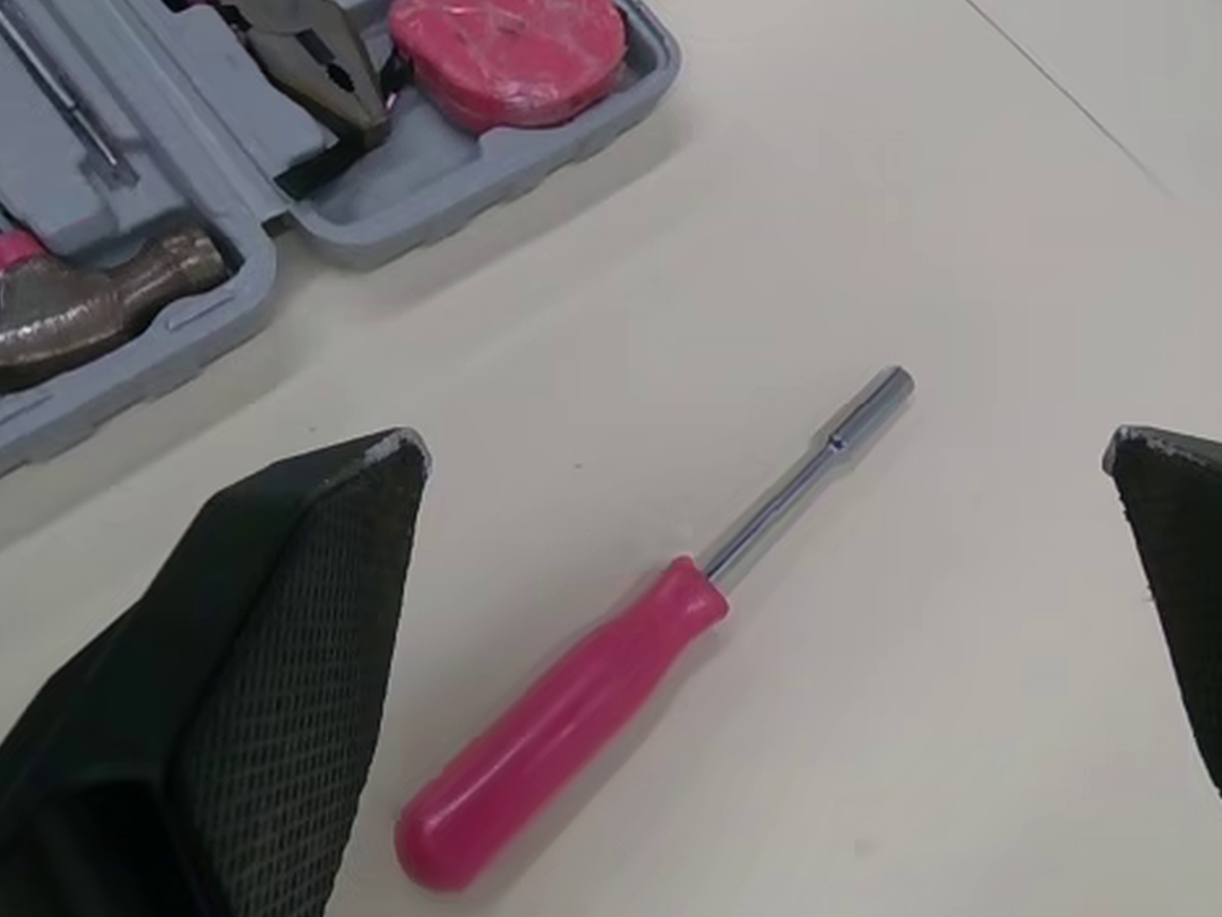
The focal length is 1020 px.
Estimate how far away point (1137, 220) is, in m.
0.35
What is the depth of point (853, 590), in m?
0.26
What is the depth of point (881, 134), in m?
0.33
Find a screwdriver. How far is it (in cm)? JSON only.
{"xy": [584, 699], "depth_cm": 21.4}
